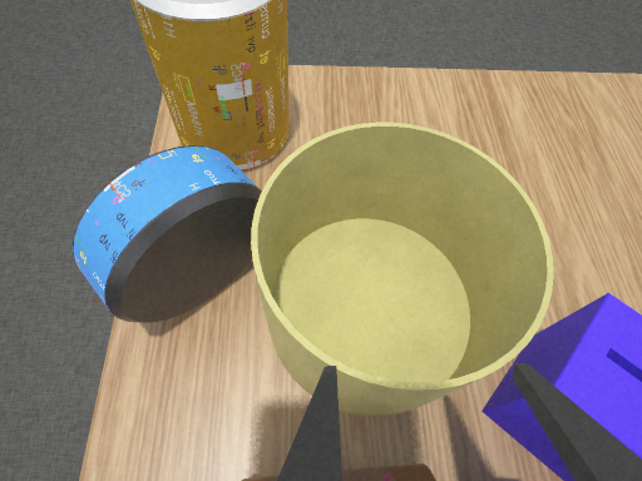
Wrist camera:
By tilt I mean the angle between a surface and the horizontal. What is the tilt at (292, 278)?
about 0 degrees
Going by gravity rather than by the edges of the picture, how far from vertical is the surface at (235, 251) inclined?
about 0 degrees
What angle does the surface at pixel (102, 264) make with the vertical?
about 39 degrees
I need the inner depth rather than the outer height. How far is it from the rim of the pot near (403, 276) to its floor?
about 7.5 centimetres
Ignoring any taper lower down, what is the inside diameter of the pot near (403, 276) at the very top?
about 10.8 centimetres
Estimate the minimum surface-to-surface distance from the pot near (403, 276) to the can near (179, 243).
about 0.7 centimetres
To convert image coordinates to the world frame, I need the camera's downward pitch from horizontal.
about 61 degrees
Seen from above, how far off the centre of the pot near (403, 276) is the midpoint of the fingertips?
about 5.3 centimetres
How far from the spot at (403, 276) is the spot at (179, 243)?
about 12.1 centimetres
